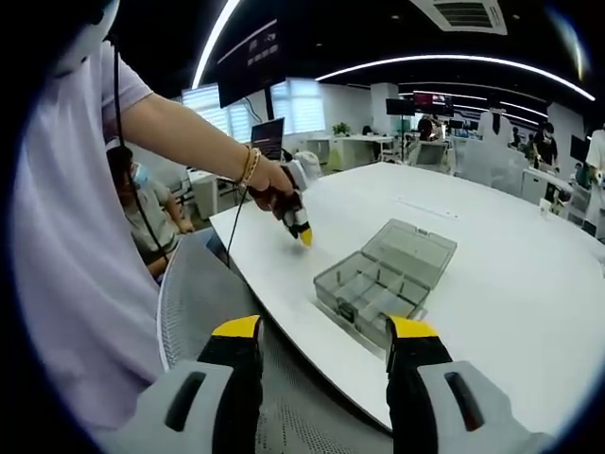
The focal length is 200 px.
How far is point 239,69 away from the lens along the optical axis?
0.737m

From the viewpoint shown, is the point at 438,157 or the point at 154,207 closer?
the point at 154,207

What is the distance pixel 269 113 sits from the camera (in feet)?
3.152

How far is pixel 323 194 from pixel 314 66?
16.664ft

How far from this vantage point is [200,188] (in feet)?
7.677

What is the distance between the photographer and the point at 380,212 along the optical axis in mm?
628

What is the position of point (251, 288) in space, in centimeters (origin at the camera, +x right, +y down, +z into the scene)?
(-13.6, 11.7, 38.4)

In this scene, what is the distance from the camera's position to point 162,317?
0.134 metres

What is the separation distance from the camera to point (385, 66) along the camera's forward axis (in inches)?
146.19

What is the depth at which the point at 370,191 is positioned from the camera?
81.6 cm

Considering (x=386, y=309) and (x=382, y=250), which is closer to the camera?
(x=386, y=309)

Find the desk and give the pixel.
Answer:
(529, 283)

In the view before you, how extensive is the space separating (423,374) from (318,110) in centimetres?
580.7

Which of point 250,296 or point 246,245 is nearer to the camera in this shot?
point 250,296

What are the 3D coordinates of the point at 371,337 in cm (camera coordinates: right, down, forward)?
(7.6, 15.3, 25.1)

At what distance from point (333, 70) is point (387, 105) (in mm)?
1918

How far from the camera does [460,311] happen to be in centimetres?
26.3

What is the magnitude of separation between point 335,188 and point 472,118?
603.5 centimetres
